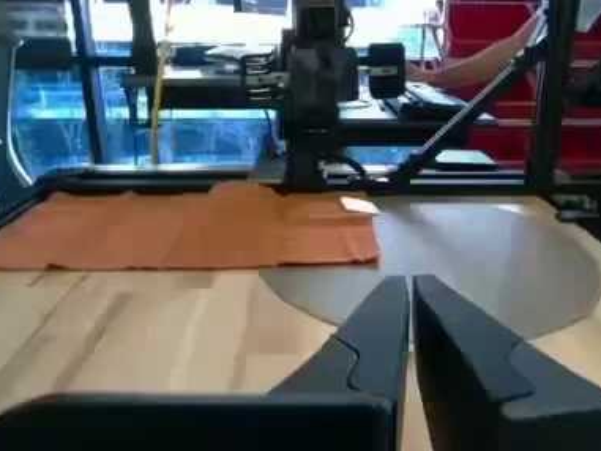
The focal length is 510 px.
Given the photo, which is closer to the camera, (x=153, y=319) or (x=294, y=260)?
(x=153, y=319)

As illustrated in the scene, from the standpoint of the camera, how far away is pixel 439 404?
8.1 cm

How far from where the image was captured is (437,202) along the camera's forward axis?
0.666m

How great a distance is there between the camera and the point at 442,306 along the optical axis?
0.281 feet

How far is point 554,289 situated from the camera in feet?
1.463

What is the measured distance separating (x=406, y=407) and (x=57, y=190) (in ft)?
2.037

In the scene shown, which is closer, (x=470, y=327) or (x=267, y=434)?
(x=267, y=434)

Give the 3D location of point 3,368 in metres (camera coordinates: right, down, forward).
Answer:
(-0.205, 0.099, 0.385)

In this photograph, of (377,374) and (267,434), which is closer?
(267,434)

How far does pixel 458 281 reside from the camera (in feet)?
1.532

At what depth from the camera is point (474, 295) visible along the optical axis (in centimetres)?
44.1

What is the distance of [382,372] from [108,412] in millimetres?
36

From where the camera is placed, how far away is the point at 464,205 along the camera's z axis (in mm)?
647

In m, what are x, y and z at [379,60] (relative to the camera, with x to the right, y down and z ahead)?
(0.093, -0.192, 0.582)

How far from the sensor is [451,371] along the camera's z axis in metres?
0.074

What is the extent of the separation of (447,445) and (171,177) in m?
0.745

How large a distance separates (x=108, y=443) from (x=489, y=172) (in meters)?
0.797

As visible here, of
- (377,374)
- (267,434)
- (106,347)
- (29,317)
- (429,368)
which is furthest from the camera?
(29,317)

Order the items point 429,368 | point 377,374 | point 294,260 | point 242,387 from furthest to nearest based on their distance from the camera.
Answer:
point 294,260, point 242,387, point 429,368, point 377,374

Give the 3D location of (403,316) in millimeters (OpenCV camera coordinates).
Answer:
(17, 15, 82)

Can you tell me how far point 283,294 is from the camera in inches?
18.16

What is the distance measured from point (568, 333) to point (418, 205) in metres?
0.297

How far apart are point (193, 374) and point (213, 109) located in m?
0.874
